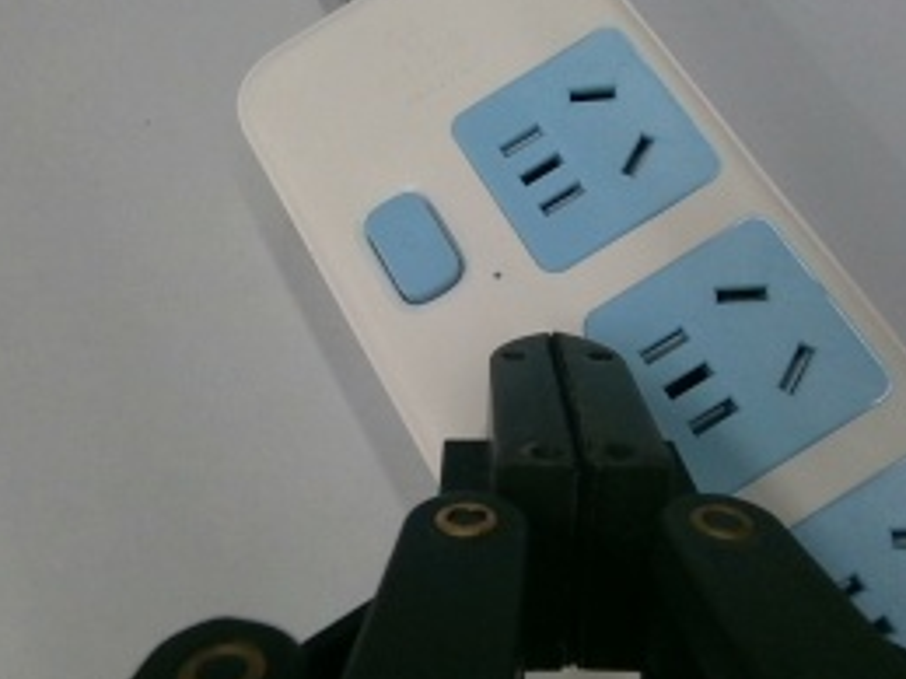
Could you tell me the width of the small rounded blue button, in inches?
0.5
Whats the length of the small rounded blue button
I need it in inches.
0.7
